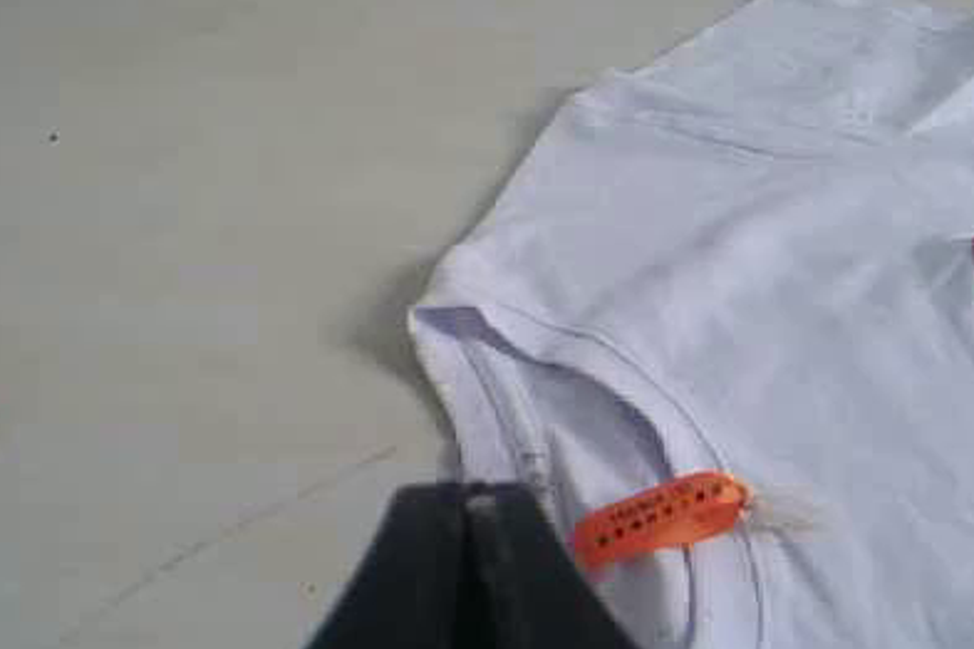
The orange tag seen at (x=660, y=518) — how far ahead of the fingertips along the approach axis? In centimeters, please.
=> ~17.5 centimeters
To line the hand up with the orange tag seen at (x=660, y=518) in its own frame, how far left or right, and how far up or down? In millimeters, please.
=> Right: 53 millimeters, down: 107 millimeters
